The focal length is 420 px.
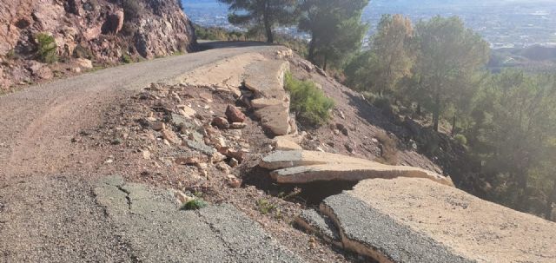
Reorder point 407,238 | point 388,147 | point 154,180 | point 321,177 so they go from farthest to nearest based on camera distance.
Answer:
point 388,147, point 321,177, point 154,180, point 407,238

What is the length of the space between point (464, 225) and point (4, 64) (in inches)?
473

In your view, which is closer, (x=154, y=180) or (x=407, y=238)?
(x=407, y=238)

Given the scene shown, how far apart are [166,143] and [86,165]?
164cm

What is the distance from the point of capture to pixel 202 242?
493 cm

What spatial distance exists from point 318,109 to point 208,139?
6.30 meters

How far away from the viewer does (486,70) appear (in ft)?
91.1

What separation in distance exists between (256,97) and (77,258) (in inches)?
355

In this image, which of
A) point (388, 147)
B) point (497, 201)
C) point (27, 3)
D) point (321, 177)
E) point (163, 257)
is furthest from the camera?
point (497, 201)

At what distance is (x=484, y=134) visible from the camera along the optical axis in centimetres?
2338

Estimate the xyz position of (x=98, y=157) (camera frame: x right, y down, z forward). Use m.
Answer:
(-2.96, 0.43, 6.98)

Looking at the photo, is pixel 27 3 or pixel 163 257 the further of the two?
pixel 27 3

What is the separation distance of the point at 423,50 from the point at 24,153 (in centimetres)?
2443

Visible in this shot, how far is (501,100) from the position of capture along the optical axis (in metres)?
22.2

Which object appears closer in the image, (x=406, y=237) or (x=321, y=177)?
(x=406, y=237)

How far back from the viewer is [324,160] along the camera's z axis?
8.67 metres

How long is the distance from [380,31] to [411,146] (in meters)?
13.0

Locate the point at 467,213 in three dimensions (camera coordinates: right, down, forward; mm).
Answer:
(2989, 1286, 6664)

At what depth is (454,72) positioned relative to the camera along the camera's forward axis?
25.6 meters

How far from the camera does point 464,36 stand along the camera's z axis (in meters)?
25.4

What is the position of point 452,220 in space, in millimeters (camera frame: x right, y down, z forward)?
(2587, 1316, 6285)

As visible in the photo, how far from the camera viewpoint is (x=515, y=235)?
19.5 ft

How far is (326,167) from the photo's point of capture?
7.91 meters
